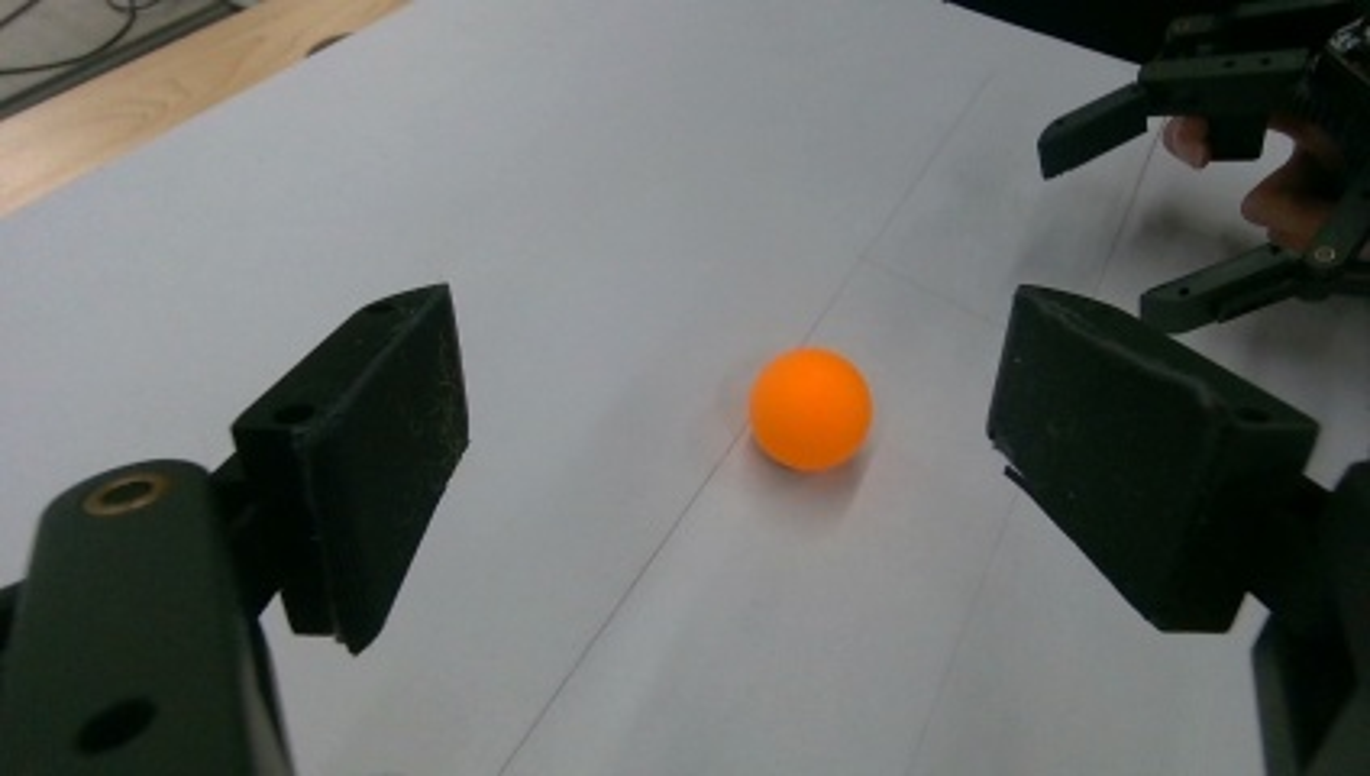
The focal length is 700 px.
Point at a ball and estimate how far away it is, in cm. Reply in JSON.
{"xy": [812, 409], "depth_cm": 21.5}
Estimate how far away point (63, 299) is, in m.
0.265
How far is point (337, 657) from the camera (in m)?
0.197
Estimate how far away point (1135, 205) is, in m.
0.341
